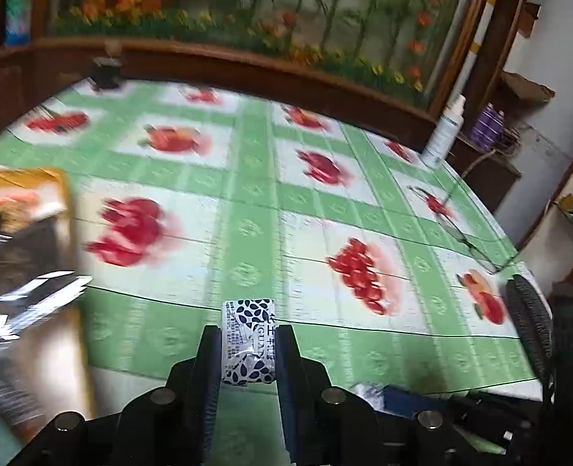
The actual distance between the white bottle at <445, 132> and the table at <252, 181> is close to 46.5 cm.
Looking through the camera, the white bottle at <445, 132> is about 59.1 cm away.
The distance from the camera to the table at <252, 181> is 36.3 cm.
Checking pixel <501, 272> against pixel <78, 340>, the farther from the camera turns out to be pixel <501, 272>.
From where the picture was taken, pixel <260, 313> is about 12.1 cm away.
